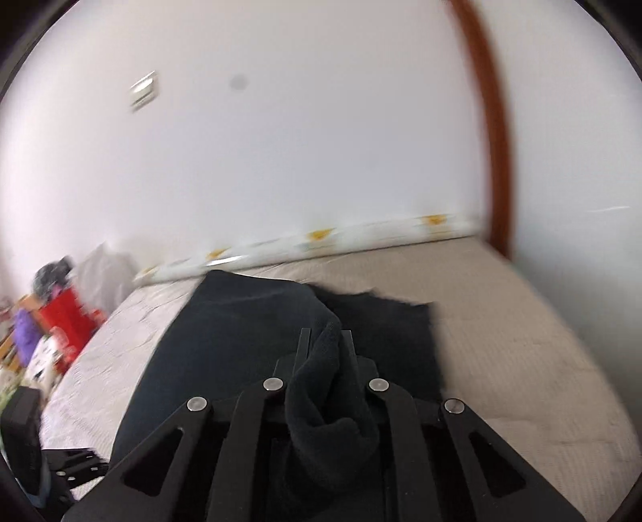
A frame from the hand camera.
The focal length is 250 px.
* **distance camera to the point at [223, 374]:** 24cm
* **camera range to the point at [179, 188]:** 49cm
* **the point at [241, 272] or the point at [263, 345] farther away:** The point at [241, 272]
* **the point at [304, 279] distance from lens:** 44cm
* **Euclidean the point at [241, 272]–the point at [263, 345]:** 28cm
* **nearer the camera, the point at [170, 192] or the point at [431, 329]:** The point at [431, 329]
